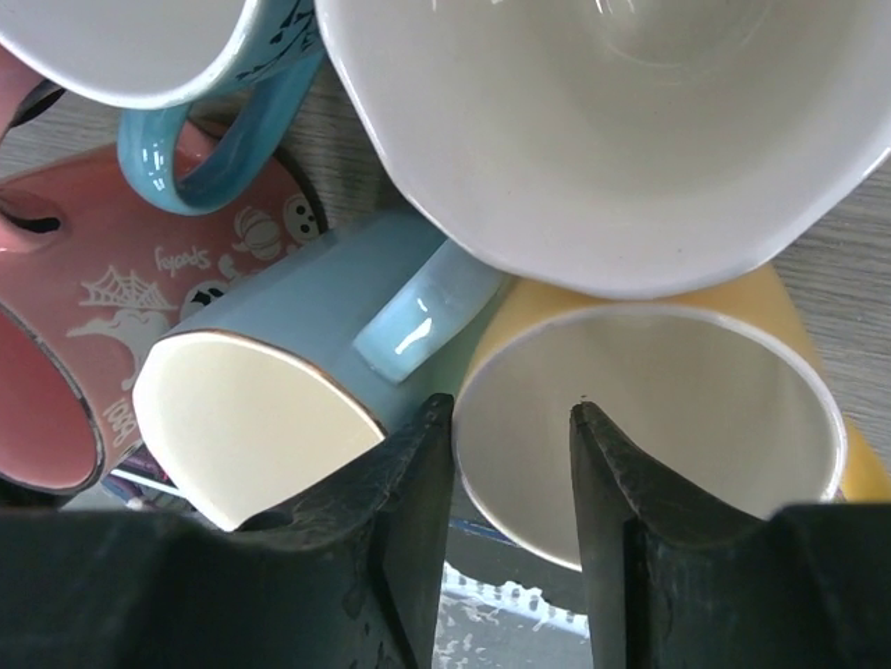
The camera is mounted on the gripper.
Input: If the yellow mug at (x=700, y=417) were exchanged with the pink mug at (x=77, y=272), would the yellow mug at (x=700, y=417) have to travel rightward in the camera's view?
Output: no
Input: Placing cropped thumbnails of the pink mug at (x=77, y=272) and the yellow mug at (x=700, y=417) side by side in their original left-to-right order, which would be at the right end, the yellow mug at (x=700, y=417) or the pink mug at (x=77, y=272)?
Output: the yellow mug
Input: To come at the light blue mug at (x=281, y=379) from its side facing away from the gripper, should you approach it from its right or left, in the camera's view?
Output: left
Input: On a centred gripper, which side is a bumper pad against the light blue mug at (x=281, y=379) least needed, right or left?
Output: right
